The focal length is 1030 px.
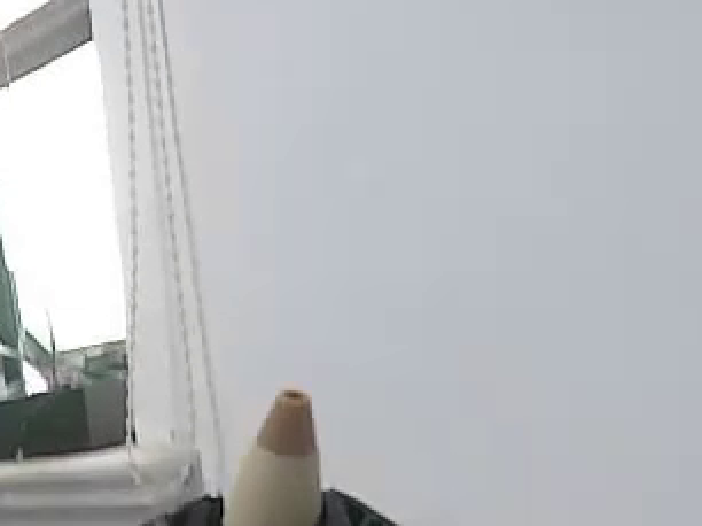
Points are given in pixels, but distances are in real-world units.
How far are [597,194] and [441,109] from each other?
0.112 metres

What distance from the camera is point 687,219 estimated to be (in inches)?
20.05

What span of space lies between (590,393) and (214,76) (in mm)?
351

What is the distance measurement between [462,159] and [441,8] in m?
0.088

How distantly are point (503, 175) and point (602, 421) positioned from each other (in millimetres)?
144

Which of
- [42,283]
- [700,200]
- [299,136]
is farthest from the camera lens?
[42,283]

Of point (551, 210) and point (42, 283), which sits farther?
point (42, 283)

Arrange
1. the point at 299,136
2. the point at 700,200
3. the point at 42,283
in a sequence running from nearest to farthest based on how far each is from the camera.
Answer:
1. the point at 700,200
2. the point at 299,136
3. the point at 42,283

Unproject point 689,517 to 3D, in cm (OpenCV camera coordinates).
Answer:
(16.7, 12.6, 50.8)

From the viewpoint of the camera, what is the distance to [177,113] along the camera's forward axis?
75.3 cm

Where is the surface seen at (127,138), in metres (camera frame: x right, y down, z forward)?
(-0.170, -0.094, 0.790)

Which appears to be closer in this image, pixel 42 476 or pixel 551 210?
pixel 551 210

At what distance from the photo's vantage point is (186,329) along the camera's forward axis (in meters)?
0.760

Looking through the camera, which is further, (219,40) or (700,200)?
(219,40)

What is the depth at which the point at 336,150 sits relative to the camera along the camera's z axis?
656 mm

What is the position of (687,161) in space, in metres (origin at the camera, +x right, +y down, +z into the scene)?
(0.163, -0.049, 0.509)

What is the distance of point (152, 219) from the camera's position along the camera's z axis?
0.777m

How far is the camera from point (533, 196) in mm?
563

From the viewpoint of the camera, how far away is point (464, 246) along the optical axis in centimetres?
59.4

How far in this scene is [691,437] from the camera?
0.507 meters

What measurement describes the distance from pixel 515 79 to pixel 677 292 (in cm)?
14.7

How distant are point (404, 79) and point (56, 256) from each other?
707mm

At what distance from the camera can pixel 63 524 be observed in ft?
2.877
